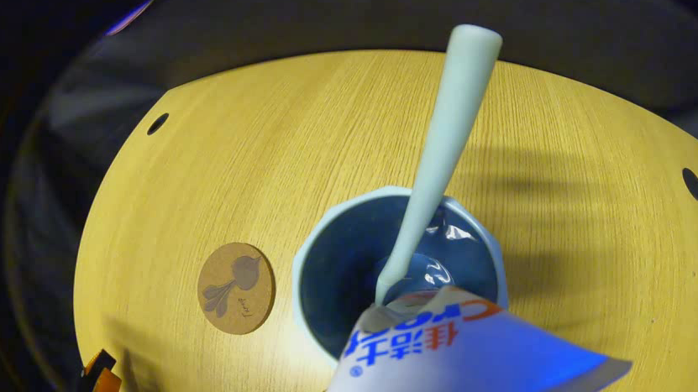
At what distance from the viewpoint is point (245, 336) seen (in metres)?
0.181

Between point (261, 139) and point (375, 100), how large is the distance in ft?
0.406

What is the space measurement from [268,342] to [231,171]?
0.605ft

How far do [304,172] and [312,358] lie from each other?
17.0 cm

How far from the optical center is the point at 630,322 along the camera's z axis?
100mm

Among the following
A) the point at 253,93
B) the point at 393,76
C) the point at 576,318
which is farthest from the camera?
the point at 253,93

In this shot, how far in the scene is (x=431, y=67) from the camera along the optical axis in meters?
0.278

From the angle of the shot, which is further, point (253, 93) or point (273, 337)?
point (253, 93)

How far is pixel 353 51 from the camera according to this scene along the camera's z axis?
12.89 inches

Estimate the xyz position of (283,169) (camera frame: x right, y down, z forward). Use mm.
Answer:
(-60, -28, 245)

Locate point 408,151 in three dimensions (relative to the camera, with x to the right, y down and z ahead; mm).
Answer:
(48, -44, 223)

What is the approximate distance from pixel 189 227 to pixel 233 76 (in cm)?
28.7

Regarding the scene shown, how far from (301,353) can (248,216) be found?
136 mm

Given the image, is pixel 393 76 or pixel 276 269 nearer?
pixel 276 269

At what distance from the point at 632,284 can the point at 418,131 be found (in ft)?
0.801

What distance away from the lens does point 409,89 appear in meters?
0.263

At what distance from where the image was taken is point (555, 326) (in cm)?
12.5

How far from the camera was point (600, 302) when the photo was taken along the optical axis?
121mm

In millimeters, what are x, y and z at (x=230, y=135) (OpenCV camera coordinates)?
(-141, -85, 292)

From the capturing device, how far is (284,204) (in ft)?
0.742

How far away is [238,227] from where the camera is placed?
0.227 m

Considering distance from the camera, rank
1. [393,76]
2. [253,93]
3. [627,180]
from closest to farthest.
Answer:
1. [627,180]
2. [393,76]
3. [253,93]
